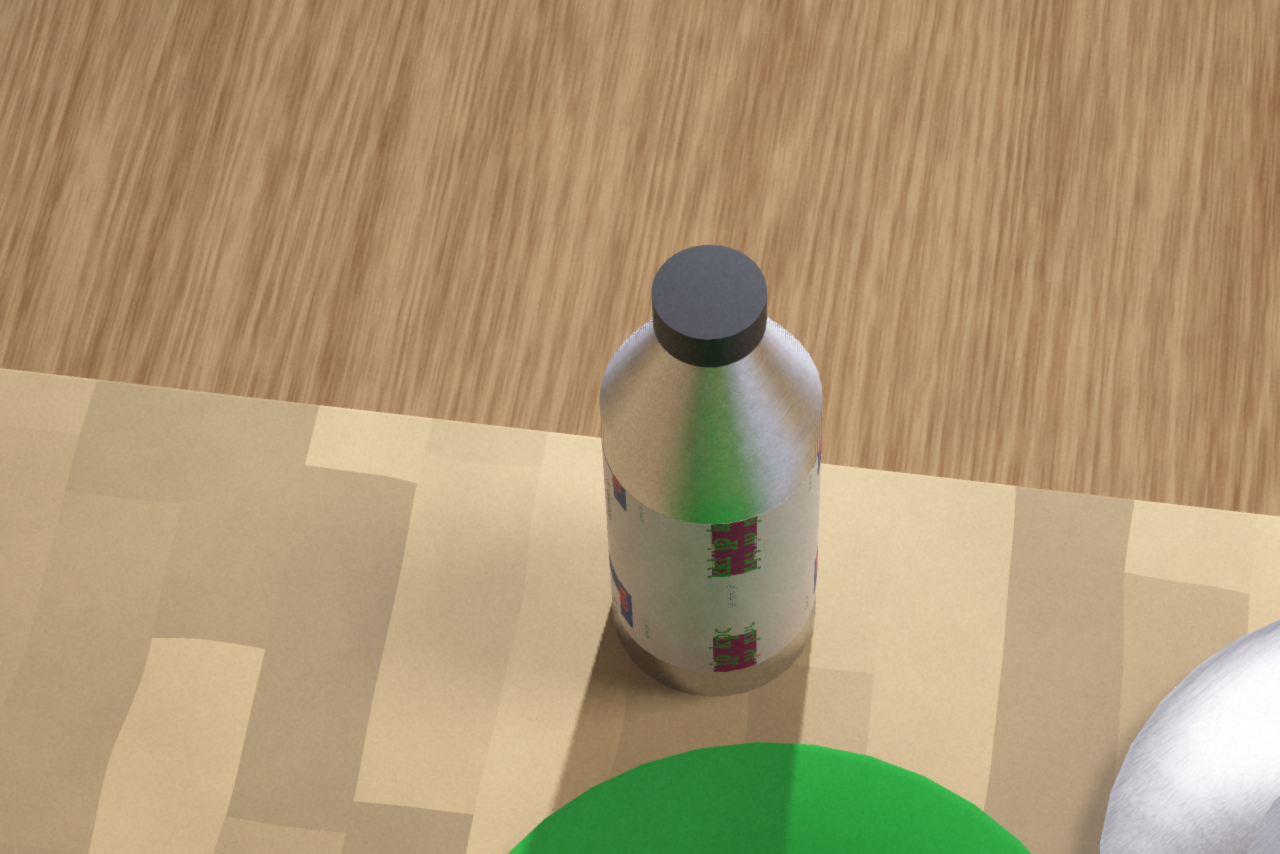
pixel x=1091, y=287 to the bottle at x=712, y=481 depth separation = 1211 mm
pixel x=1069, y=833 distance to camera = 985 mm
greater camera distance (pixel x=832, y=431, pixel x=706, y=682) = pixel x=832, y=431
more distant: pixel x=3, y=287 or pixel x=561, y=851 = pixel x=3, y=287
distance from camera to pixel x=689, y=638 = 984 mm
